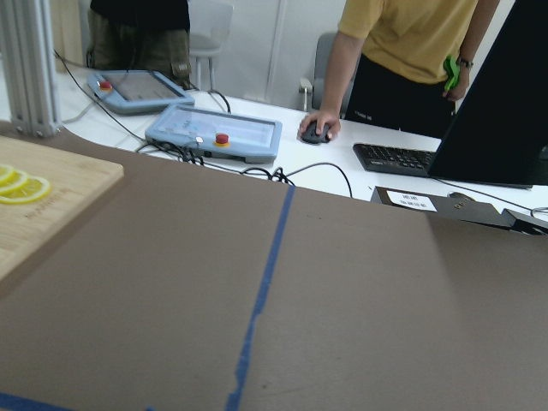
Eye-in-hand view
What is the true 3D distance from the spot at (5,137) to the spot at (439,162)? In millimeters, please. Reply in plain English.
The spot at (5,137) and the spot at (439,162) sit about 653 mm from each other.

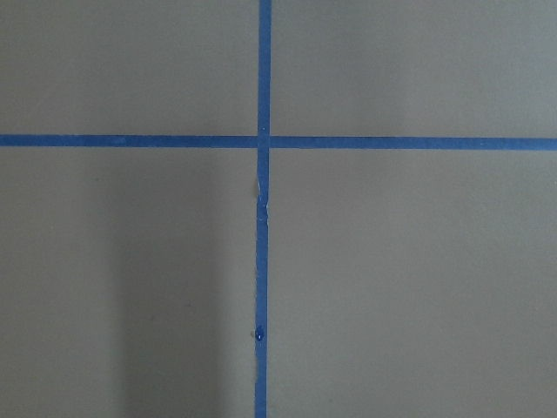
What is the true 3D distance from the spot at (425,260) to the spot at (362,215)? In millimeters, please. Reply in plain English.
The spot at (425,260) and the spot at (362,215) sit about 65 mm from each other.

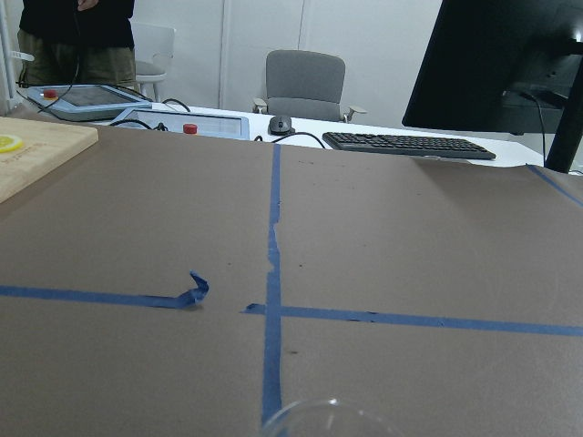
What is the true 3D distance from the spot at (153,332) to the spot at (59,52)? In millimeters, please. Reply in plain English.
The spot at (153,332) and the spot at (59,52) sit about 1551 mm from each other.

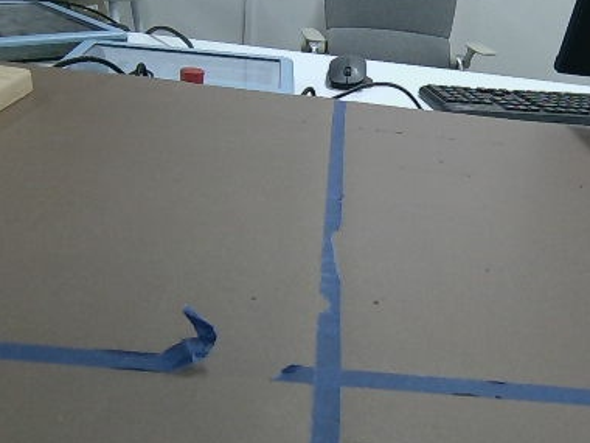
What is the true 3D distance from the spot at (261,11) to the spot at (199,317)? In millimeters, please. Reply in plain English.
The spot at (261,11) and the spot at (199,317) sit about 2323 mm from each other.

